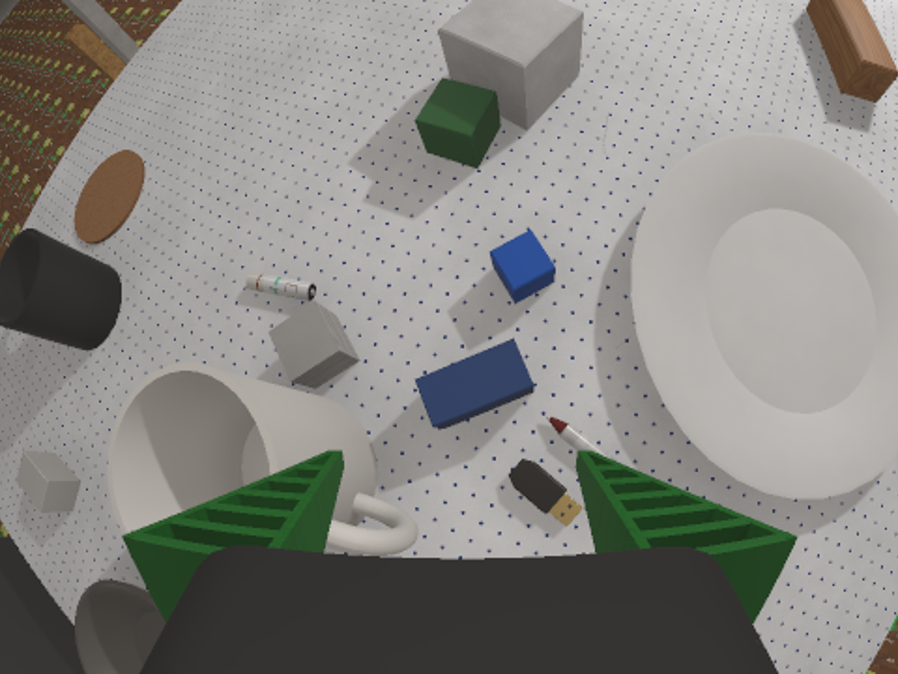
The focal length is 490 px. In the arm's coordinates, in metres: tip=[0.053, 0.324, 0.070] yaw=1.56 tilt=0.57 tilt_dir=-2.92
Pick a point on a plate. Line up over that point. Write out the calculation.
Plate: at (784, 315)
Where the gripper would land: (492, 452)
Gap right in the picture ~ 0.162 m
Gap up in the picture ~ 0.065 m
Picture right, in the arm's axes = (cos(yaw), sin(yaw)) = (cos(1.56), sin(1.56)) = (0.011, 1.000)
Picture up, in the arm's axes = (-sin(yaw), cos(yaw)) = (-1.000, 0.011)
Move = gap right * picture right + gap up * picture up = 0.162 * (0.011, 1.000) + 0.065 * (-1.000, 0.011) = (-0.063, 0.163) m
Goal = tip + move = (0.053, 0.324) + (-0.063, 0.163) = (-0.010, 0.487) m
Distance to move = sqrt((-0.063)**2 + 0.163**2) = 0.175 m
Already lined up (within 0.02 m)? 0.175 >= 0.02, so no
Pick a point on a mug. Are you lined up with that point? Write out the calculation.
Mug: at (221, 450)
Where the gripper would land: (492, 452)
Gap right in the picture ~ -0.140 m
Gap up in the picture ~ -0.004 m
Picture right, in the arm's axes = (cos(yaw), sin(yaw)) = (cos(1.56), sin(1.56)) = (0.011, 1.000)
Picture up, in the arm's axes = (-sin(yaw), cos(yaw)) = (-1.000, 0.011)
Move = gap right * picture right + gap up * picture up = -0.140 * (0.011, 1.000) + (-0.004) * (-1.000, 0.011) = (0.002, -0.140) m
Goal = tip + move = (0.053, 0.324) + (0.002, -0.140) = (0.055, 0.184) m
Distance to move = sqrt(0.002**2 + (-0.140)**2) = 0.140 m
Lined up (within 0.02 m)? 0.140 >= 0.02, so no
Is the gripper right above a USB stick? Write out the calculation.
USB stick: at (543, 491)
Where the gripper would land: (492, 452)
Gap right in the picture ~ 0.025 m
Gap up in the picture ~ -0.019 m
Picture right, in the arm's axes = (cos(yaw), sin(yaw)) = (cos(1.56), sin(1.56)) = (0.011, 1.000)
Picture up, in the arm's axes = (-sin(yaw), cos(yaw)) = (-1.000, 0.011)
Move = gap right * picture right + gap up * picture up = 0.025 * (0.011, 1.000) + (-0.019) * (-1.000, 0.011) = (0.019, 0.025) m
Goal = tip + move = (0.053, 0.324) + (0.019, 0.025) = (0.072, 0.349) m
Distance to move = sqrt(0.019**2 + 0.025**2) = 0.031 m
Lined up (within 0.02 m)? 0.031 >= 0.02, so no
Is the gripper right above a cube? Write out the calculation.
Cube: at (522, 266)
Where the gripper would land: (492, 452)
Gap right in the picture ~ 0.018 m
Gap up in the picture ~ 0.087 m
Picture right, in the arm's axes = (cos(yaw), sin(yaw)) = (cos(1.56), sin(1.56)) = (0.011, 1.000)
Picture up, in the arm's axes = (-sin(yaw), cos(yaw)) = (-1.000, 0.011)
Move = gap right * picture right + gap up * picture up = 0.018 * (0.011, 1.000) + 0.087 * (-1.000, 0.011) = (-0.087, 0.019) m
Goal = tip + move = (0.053, 0.324) + (-0.087, 0.019) = (-0.034, 0.343) m
Distance to move = sqrt((-0.087)**2 + 0.019**2) = 0.089 m
Lined up (within 0.02 m)? 0.089 >= 0.02, so no
